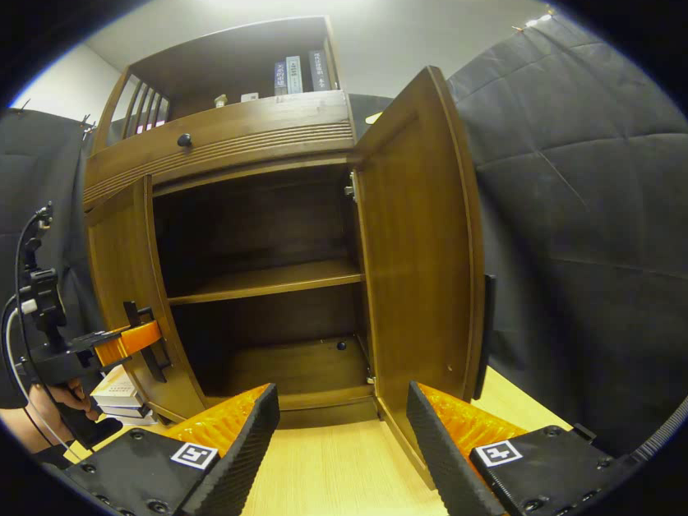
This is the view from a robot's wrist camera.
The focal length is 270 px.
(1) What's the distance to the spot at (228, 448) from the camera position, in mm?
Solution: That's 68 millimeters.
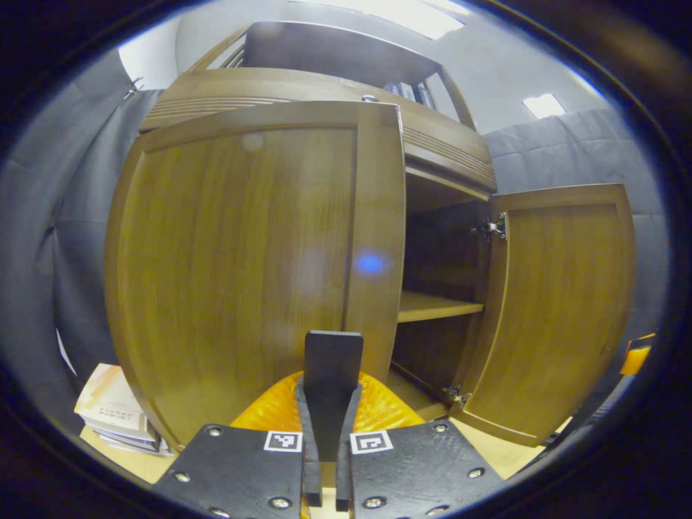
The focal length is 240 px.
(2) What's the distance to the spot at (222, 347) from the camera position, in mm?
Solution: That's 147 millimeters.
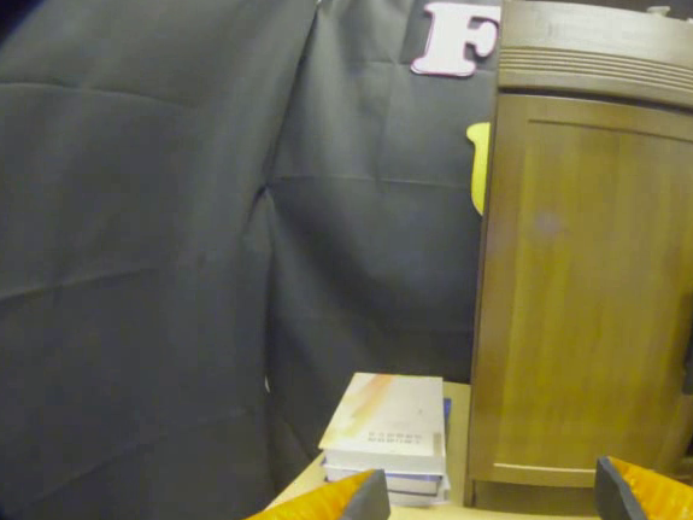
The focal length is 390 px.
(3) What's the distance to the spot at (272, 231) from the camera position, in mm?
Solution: That's 1089 millimeters.
